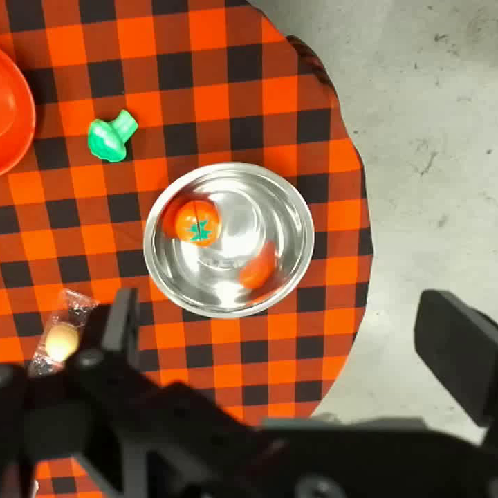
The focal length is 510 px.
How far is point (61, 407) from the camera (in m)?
0.110
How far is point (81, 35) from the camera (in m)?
0.574
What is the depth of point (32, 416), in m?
0.106
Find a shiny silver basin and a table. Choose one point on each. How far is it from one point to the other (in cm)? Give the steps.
Shiny silver basin: at (245, 221), depth ≈ 65.8 cm
Table: at (221, 366), depth ≈ 76.1 cm
Offset across the image ≈ 21.2 cm
Depth offset = 76.1 − 65.8 = 10.3 cm
Distance = √(offset across the image² + depth offset²) = √(21.2² + 10.3²) = 23.6 cm
